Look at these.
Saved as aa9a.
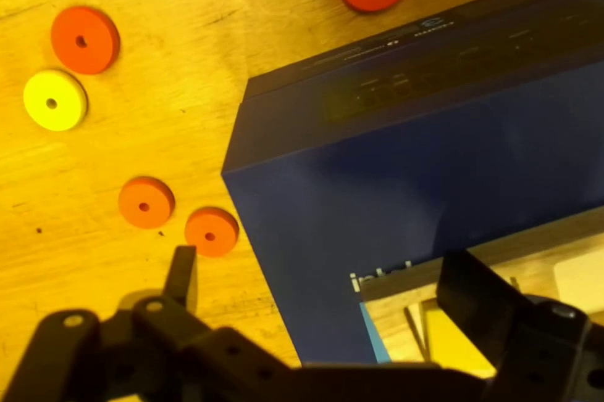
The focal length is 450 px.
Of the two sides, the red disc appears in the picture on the left.
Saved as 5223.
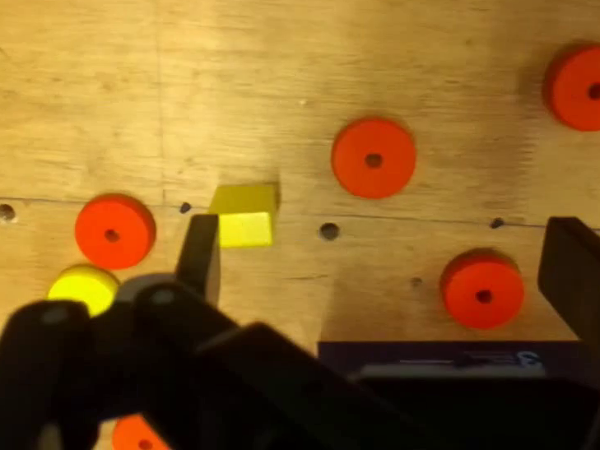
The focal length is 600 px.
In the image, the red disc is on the left.
